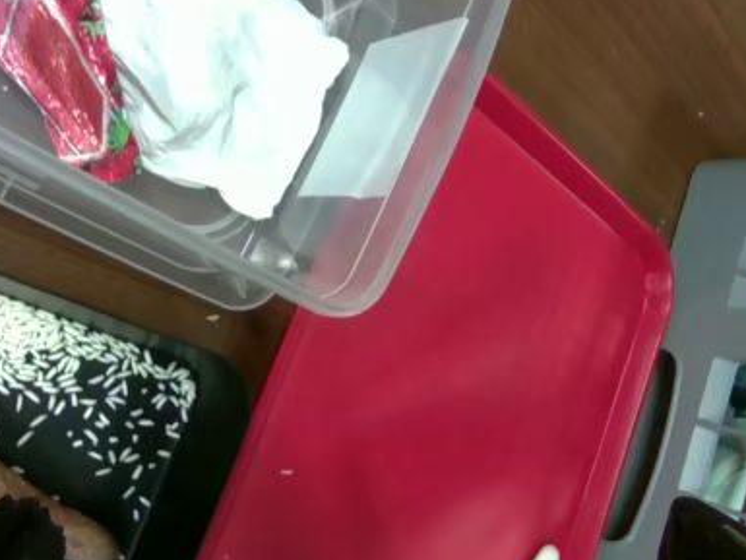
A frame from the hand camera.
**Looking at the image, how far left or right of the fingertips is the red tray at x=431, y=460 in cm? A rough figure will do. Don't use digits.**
right: four centimetres

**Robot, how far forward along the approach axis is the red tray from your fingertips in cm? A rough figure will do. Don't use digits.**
twenty-two centimetres

